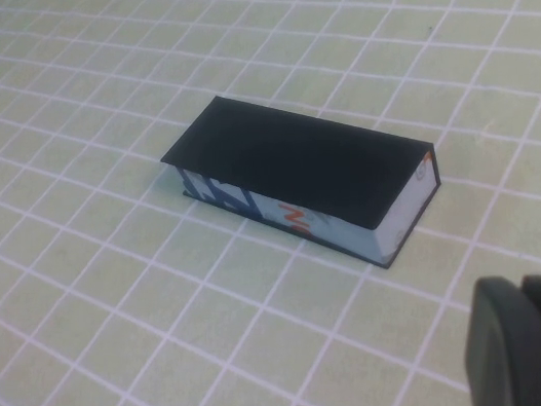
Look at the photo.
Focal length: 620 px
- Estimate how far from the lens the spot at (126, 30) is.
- 702 mm
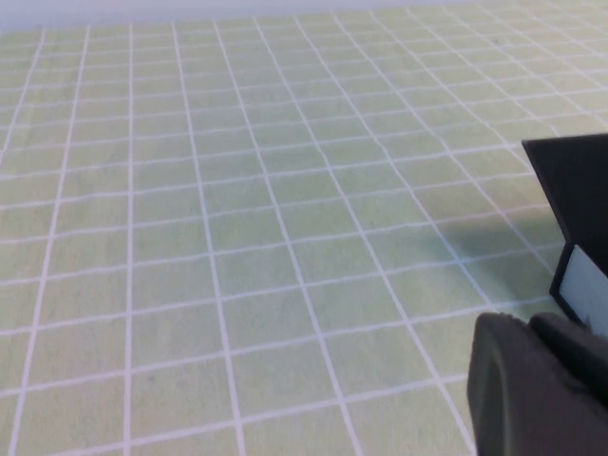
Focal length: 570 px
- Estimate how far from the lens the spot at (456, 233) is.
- 364 mm
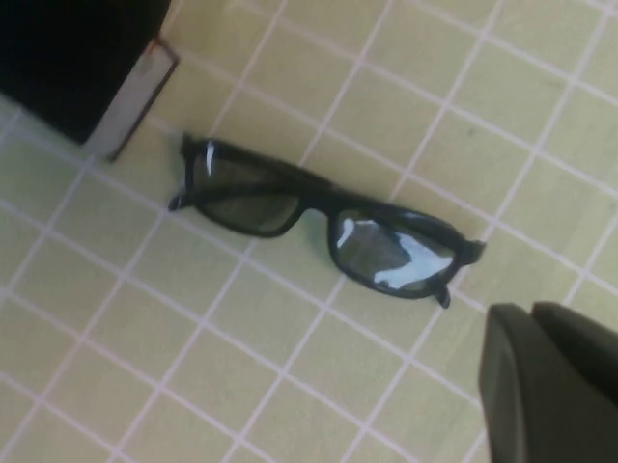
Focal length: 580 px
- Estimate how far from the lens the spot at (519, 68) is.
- 311 mm
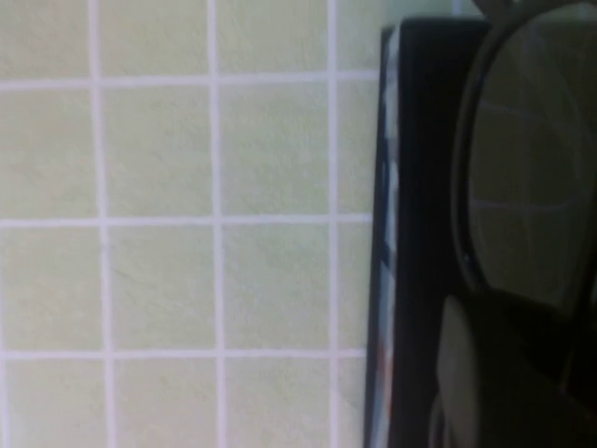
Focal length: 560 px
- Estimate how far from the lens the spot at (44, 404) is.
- 199 mm
